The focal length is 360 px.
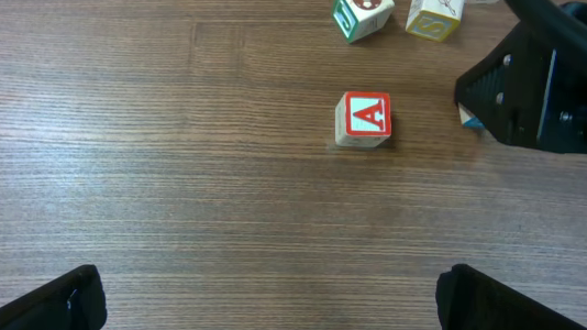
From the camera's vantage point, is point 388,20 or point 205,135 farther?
point 388,20

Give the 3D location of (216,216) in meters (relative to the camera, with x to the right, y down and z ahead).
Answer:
(-0.052, 0.034, 0.238)

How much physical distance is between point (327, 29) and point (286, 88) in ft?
0.192

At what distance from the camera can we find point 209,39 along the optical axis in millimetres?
262

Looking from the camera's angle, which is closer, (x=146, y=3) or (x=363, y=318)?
(x=363, y=318)

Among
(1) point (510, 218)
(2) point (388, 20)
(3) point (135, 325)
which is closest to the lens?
(3) point (135, 325)

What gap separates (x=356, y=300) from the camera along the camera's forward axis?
0.237 m

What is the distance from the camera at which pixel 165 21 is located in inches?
10.28

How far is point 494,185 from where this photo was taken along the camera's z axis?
10.27 inches

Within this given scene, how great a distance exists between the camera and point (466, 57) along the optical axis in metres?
0.279

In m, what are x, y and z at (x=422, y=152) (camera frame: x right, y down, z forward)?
(0.093, -0.009, 0.261)

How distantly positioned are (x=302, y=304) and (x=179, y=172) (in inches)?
4.72

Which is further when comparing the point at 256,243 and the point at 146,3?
the point at 146,3

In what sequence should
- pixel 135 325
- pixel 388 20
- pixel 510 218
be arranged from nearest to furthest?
1. pixel 135 325
2. pixel 510 218
3. pixel 388 20

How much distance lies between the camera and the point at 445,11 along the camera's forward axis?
250 millimetres

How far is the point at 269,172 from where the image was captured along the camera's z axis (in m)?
0.248

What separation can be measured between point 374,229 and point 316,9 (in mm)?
171

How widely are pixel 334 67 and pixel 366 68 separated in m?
0.024

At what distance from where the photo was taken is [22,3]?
0.832ft

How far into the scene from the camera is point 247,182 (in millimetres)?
245

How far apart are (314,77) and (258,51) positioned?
0.152 ft

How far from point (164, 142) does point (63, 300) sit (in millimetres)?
178

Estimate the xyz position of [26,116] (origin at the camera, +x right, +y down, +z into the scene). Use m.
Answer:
(-0.187, -0.034, 0.239)
